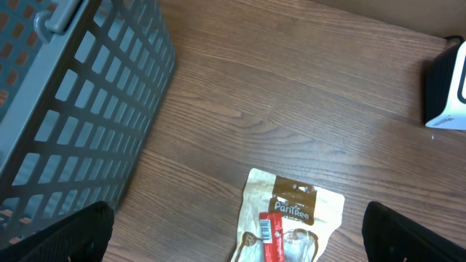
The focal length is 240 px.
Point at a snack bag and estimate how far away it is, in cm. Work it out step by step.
Position in the image: (292, 210)
Endpoints: (239, 214), (332, 231)
Apparent size = √((332 - 239)² + (231 - 214)²) = 95 px
Real size ≈ 14.5 cm
Distance from the camera = focal length × real size / apparent size = 240 × 14.5 / 95 = 36.6 cm
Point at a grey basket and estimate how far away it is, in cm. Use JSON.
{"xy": [76, 122], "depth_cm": 21.6}
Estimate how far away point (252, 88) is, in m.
0.426
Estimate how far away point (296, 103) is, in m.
0.415
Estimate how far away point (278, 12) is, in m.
0.450
